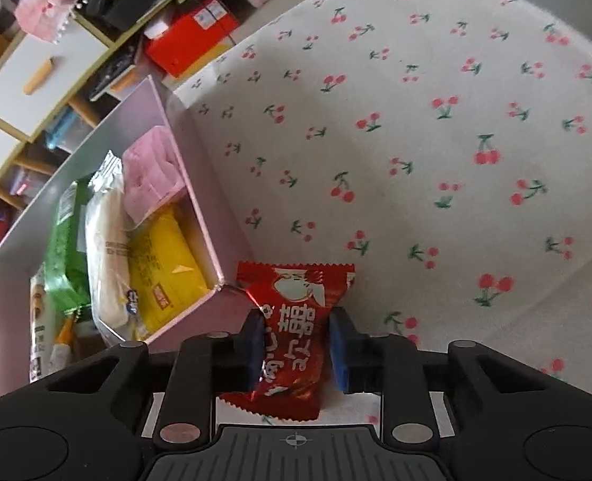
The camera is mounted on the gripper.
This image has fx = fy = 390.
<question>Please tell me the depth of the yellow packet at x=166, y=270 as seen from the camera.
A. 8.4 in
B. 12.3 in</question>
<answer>A</answer>
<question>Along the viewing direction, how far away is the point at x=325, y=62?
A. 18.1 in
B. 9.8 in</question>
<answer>B</answer>
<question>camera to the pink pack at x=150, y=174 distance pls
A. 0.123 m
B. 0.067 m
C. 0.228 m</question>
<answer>C</answer>
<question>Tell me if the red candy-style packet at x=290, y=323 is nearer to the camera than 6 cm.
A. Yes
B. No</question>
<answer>B</answer>
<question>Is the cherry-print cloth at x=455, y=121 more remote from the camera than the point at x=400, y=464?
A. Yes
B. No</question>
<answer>A</answer>
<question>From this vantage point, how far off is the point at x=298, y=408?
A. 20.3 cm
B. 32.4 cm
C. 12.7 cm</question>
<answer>C</answer>
